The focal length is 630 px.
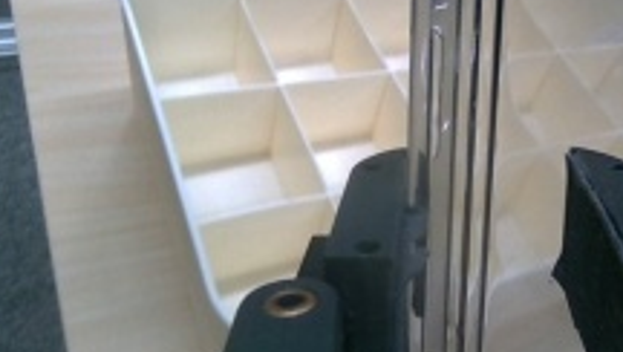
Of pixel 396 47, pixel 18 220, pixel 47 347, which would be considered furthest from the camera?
pixel 18 220

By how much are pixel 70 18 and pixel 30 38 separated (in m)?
0.03

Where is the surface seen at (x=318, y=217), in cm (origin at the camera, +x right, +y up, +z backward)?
(0.4, -1.7, -26.4)

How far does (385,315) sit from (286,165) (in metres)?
0.23

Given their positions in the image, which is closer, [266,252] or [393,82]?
[266,252]

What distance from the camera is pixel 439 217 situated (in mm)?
89

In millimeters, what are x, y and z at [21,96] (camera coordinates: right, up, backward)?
(-472, 133, -1145)

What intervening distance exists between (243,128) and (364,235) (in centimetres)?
22.6

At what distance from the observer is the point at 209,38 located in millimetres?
335

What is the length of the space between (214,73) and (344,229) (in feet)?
0.92

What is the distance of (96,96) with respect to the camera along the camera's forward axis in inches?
13.19

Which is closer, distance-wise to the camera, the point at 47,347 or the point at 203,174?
the point at 203,174

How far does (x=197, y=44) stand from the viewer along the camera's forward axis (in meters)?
0.34

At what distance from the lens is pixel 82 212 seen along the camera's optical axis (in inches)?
11.61

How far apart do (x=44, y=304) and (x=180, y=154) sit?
2.382 ft

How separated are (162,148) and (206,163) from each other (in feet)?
0.25

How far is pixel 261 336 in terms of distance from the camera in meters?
0.07

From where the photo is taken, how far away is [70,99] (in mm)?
332

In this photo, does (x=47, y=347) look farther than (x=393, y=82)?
Yes

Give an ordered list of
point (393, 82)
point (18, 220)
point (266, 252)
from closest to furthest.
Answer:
point (266, 252)
point (393, 82)
point (18, 220)

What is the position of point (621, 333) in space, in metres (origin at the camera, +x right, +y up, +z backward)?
(0.038, -0.020, -0.072)

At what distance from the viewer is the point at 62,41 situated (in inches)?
13.97

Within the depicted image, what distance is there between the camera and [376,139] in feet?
1.11
